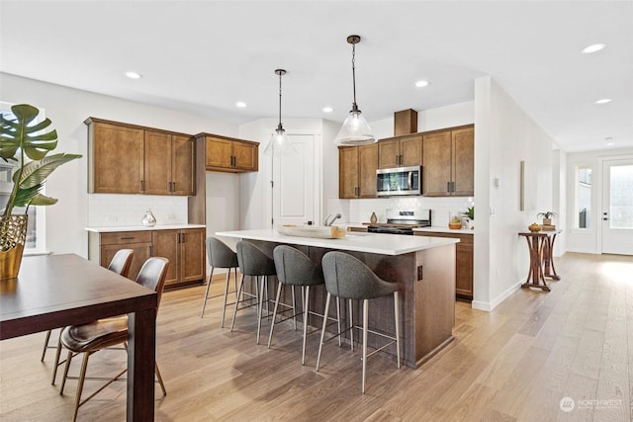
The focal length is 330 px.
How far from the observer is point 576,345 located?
287cm

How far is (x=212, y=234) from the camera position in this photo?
579 centimetres

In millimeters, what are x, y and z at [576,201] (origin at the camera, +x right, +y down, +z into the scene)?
(6611, -252, 8461)

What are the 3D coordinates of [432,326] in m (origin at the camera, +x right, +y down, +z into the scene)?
(0.95, 0.95, 2.72)

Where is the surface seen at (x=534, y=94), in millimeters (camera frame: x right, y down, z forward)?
(2915, -1560, 4441)

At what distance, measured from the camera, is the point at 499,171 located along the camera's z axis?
13.6ft

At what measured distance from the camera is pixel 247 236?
11.1ft

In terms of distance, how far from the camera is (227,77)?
4.02 metres

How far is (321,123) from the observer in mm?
5770

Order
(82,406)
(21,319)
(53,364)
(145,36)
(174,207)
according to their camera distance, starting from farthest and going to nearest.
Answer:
(174,207), (145,36), (53,364), (82,406), (21,319)

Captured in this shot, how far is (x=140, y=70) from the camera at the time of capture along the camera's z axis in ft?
12.4

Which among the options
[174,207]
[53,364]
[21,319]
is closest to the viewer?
[21,319]

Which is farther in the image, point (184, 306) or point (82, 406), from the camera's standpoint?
point (184, 306)

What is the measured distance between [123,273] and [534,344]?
3422 mm

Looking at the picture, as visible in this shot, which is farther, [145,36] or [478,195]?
[478,195]

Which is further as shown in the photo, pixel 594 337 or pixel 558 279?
pixel 558 279

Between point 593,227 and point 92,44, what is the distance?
34.2ft

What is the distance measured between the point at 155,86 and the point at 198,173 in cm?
143

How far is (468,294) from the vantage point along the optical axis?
4176 millimetres

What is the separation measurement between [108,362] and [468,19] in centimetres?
397

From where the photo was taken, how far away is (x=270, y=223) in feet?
18.4

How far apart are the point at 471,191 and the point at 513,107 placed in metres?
1.38

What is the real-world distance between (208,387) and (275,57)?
307 centimetres
